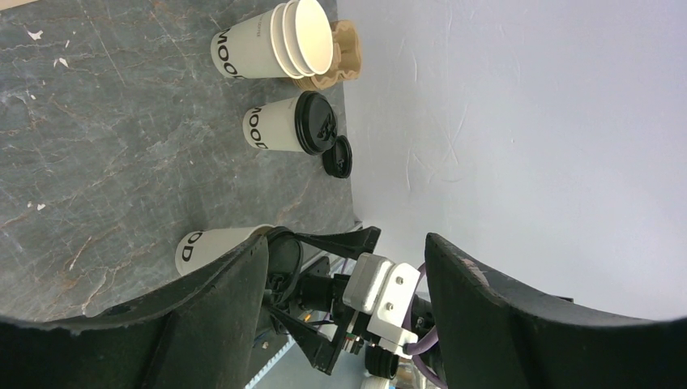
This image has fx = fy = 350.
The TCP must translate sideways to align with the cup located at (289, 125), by 75 millimeters to the left.
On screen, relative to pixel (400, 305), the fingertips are higher.
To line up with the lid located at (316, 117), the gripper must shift left.
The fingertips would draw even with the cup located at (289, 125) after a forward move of 289 millimeters.
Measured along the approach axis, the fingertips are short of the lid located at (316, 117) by 305 millimeters.
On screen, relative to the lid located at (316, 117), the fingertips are lower.
